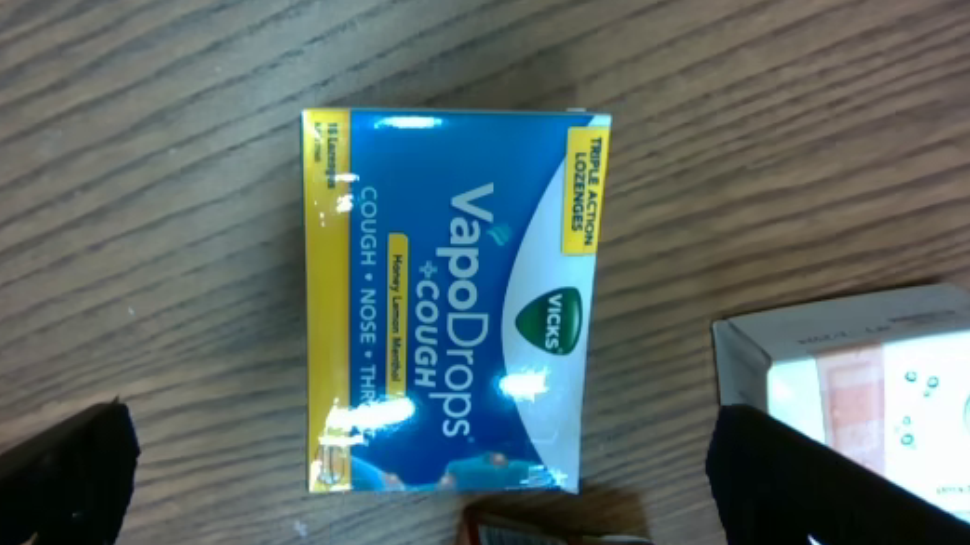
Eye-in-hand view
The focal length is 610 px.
Along the gripper's pointing direction, how far is the fingertip plane from the white box at pixel (x=879, y=369) (cm)? Roughly is fine. Reply in plain English.
6 centimeters forward.

Where's the white box at pixel (x=879, y=369) relative to the claw, left or right? Reply in plain English.
My answer: right.

